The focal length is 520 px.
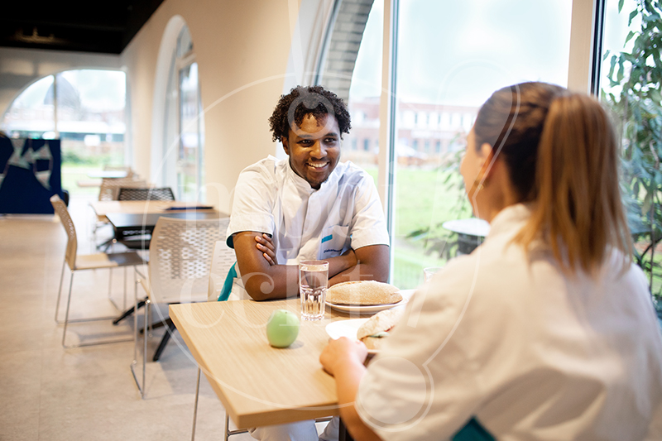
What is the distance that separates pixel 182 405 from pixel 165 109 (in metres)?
6.39

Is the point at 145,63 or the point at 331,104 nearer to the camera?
the point at 331,104

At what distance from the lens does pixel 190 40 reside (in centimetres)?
686

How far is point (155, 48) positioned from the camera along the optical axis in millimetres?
7438

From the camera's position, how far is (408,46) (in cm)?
278

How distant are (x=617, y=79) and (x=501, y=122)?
106 centimetres

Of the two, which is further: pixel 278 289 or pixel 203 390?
pixel 203 390

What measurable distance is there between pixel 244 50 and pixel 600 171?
11.9 feet

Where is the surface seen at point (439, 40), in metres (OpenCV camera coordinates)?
(0.44, -0.73, 2.12)

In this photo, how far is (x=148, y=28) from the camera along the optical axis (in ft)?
25.6

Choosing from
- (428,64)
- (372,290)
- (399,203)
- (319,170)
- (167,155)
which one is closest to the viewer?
(372,290)

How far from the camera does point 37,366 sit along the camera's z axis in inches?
109

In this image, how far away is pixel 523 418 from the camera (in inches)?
28.8

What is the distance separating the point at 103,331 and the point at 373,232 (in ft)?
7.63

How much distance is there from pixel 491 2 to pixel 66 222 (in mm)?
2548

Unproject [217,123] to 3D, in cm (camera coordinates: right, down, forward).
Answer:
(-100, -85, 459)

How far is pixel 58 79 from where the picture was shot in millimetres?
11039

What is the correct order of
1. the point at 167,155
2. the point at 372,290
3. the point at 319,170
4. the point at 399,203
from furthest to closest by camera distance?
the point at 167,155 > the point at 399,203 > the point at 319,170 > the point at 372,290

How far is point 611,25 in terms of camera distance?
1.64 m

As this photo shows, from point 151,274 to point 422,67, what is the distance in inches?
62.5

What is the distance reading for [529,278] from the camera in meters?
0.73

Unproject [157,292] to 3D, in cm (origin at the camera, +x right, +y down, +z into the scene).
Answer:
(-85, 35, 258)

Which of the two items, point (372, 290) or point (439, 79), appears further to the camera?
point (439, 79)
